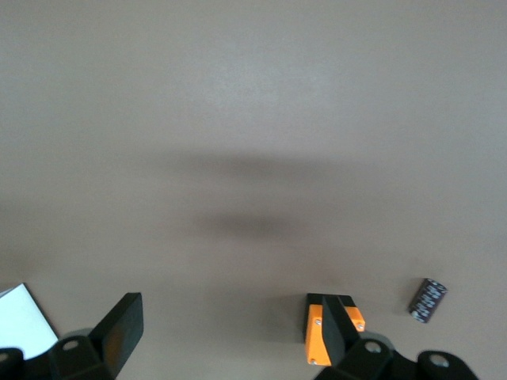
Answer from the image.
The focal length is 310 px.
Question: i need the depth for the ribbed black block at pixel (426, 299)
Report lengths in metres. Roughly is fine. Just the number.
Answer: 0.46

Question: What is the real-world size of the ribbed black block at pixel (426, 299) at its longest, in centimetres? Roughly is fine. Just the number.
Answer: 6

